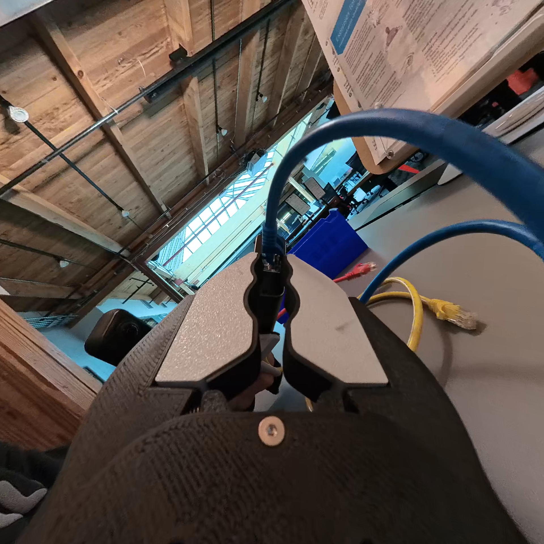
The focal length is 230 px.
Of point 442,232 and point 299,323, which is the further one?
point 442,232

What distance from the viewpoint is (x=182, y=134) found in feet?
13.227

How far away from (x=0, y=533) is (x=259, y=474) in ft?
1.269

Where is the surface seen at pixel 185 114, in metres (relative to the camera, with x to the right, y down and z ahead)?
(-1.419, -2.576, 3.729)

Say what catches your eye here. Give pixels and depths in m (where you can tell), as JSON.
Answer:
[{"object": "blue ethernet cord", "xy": [271, 232]}, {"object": "spare yellow plug", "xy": [450, 312], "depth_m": 0.172}]

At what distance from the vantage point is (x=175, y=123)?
372.4 centimetres

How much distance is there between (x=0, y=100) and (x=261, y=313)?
124.72 inches

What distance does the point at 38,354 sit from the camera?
724 millimetres

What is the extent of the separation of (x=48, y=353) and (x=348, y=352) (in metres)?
1.054

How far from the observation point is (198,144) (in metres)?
4.265

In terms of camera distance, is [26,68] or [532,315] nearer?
[532,315]

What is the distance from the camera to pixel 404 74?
340 mm

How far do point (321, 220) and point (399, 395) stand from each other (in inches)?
21.63

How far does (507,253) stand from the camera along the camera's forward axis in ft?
0.595

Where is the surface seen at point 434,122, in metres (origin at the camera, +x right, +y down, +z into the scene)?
(0.032, -0.030, 0.046)

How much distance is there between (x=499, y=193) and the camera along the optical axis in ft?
0.136

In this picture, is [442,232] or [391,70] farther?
[391,70]

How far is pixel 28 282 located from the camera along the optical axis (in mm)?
3666
